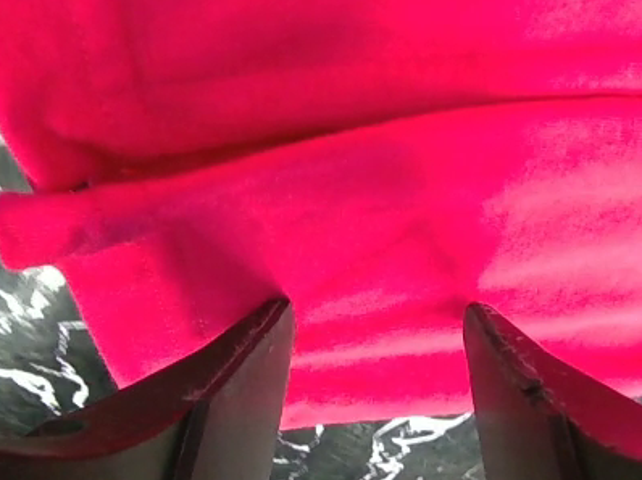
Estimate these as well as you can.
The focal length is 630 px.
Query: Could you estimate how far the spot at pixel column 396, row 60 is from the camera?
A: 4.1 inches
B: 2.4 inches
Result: A
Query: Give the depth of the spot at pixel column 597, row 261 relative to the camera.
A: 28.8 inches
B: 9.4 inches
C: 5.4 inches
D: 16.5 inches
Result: C
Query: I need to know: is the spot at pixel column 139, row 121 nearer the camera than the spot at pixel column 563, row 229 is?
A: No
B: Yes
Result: B
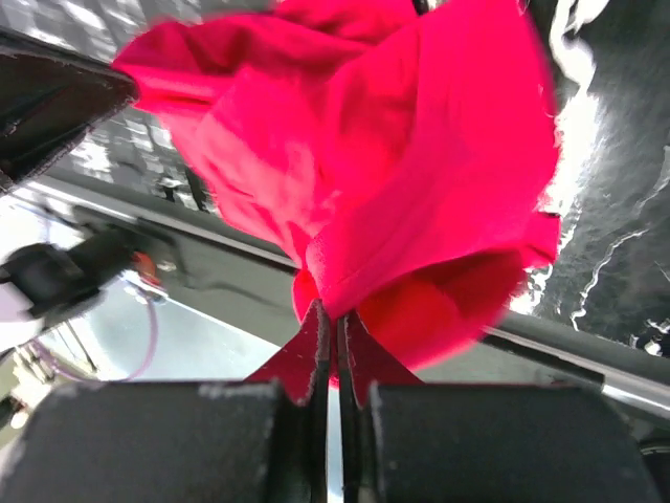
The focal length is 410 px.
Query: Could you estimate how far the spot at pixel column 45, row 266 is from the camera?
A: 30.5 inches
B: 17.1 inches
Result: B
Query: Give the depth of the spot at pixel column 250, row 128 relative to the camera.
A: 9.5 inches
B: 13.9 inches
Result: A
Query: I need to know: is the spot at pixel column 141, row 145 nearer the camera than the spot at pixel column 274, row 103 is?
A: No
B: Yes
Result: A
